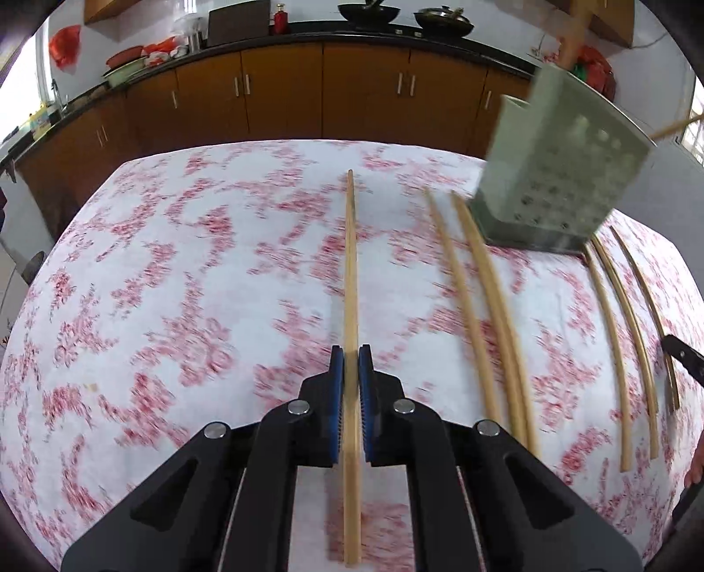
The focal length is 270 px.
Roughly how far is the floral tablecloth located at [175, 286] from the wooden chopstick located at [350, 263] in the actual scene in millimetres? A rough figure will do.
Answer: The distance separating the floral tablecloth located at [175, 286] and the wooden chopstick located at [350, 263] is roughly 113 mm.
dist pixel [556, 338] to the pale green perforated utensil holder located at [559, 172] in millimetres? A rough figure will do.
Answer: The distance separating pixel [556, 338] and the pale green perforated utensil holder located at [559, 172] is roughly 110 mm.
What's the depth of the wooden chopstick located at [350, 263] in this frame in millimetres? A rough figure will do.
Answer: Relative to the camera, the wooden chopstick located at [350, 263] sits at a depth of 162 mm.
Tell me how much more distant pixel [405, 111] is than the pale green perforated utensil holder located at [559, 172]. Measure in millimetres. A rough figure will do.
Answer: The camera's distance to pixel [405, 111] is greater than its distance to the pale green perforated utensil holder located at [559, 172] by 933 mm.
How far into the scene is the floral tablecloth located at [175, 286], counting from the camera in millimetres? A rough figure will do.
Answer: The range from the camera to the floral tablecloth located at [175, 286] is 147 mm.
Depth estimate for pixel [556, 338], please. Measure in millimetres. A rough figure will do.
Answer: The estimated depth of pixel [556, 338] from the camera is 138 mm.
